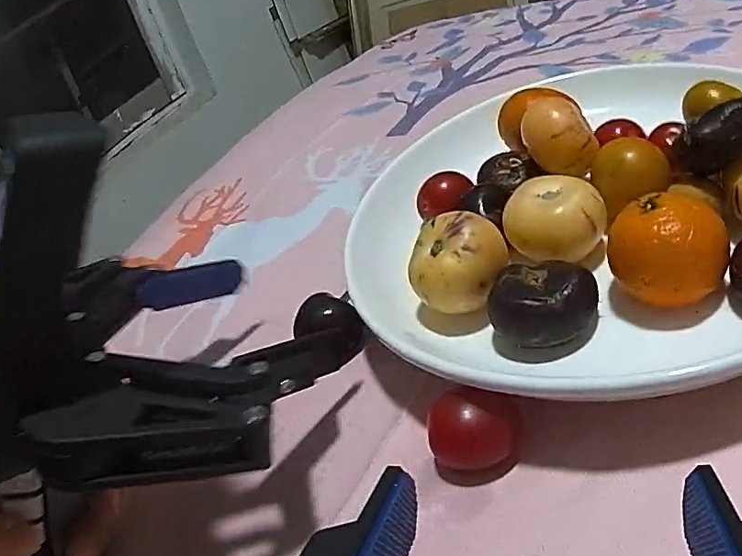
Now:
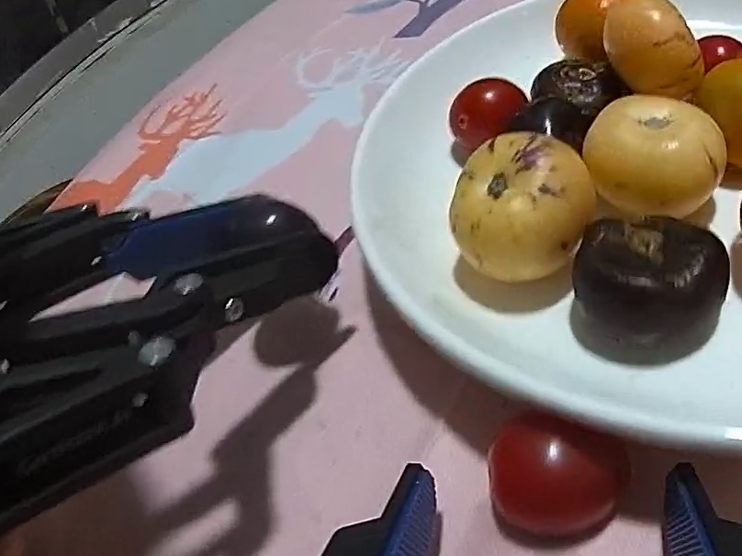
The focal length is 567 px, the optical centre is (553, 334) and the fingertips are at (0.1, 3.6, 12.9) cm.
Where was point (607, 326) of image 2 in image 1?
[507, 334]
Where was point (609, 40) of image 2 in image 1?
[525, 136]
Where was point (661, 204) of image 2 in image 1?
[553, 252]
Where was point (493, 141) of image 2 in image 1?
[435, 218]
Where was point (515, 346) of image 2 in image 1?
[452, 352]
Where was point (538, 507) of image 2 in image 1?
[460, 451]
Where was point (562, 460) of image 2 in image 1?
[469, 415]
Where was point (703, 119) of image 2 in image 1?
[586, 188]
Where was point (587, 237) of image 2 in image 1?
[498, 278]
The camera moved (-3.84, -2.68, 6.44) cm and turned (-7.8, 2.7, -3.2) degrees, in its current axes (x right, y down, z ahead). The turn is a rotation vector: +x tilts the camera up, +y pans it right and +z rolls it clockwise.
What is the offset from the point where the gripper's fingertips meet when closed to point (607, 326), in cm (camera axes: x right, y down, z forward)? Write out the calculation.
Match in image 1: (507, 334)
Lens distortion: small
Without the rotation = (507, 334) rotated by (7.8, -2.7, 3.2) degrees = (482, 253)
Parallax in x = 482 - 607 = -125 px
Pixels from centre = 482 - 553 = -71 px
Depth = (focal length * move right - pixels from centre * move ahead) / parallax = (567 * (-3.84) - (-71) * 6.44) / (-125) = (-2177.28 - (-457.24)) / (-125) = -1720.04 / (-125) = 13.8 cm
Right of the camera = (x - centre x) * depth / focal length = (607 - 553) * 13.8 / 567 = 1.3 cm
Down from the camera = (y - centre y) * depth / focal length = (326 - 334) * 13.8 / 567 = -0.2 cm
Offset = (right, down, depth) - fingertips = (1.3, -0.2, 13.8) - (0.1, 3.6, 12.9) = (1.2, -3.8, 0.9) cm
Between the fingers? no
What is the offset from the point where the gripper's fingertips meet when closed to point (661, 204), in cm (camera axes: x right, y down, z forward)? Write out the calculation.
Match in image 1: (553, 252)
Lens distortion: small
Without the rotation = (553, 252) rotated by (7.8, -2.7, 3.2) degrees = (533, 170)
Parallax in x = 533 - 661 = -128 px
Pixels from centre = 533 - 553 = -20 px
Depth = (focal length * move right - pixels from centre * move ahead) / parallax = (567 * (-3.84) - (-20) * 6.44) / (-128) = (-2177.28 - (-128.8)) / (-128) = -2048.48 / (-128) = 16.0 cm
Right of the camera: about 3.2 cm
Down from the camera: about -3.8 cm
Offset = (right, down, depth) - fingertips = (3.2, -3.8, 16.0) - (0.1, 3.6, 12.9) = (3.1, -7.4, 3.1) cm
Between the fingers? no
